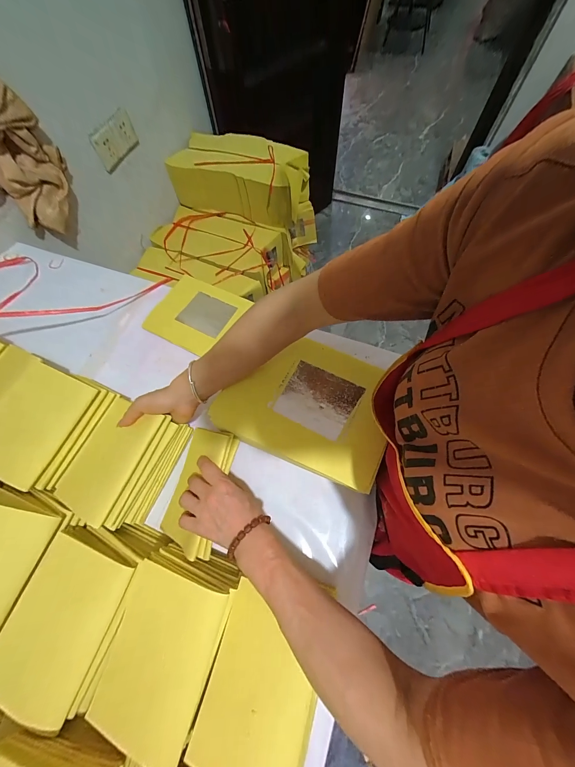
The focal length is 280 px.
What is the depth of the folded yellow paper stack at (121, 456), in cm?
43.5
